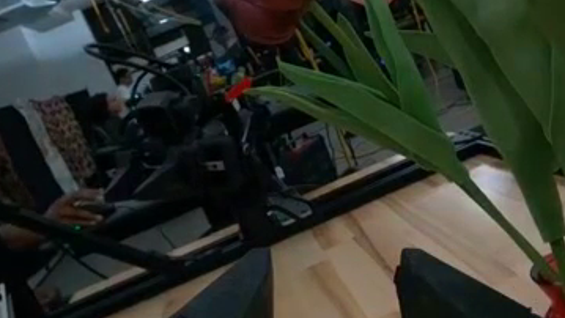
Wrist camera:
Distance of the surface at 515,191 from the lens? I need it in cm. ~61.3 centimeters
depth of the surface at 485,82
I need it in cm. ~15.3 centimeters
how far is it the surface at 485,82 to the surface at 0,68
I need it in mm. ~5755 millimeters
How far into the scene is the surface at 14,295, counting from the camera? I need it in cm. ~72.4 centimeters
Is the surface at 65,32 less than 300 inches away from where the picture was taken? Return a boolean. true
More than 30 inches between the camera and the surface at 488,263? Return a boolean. false
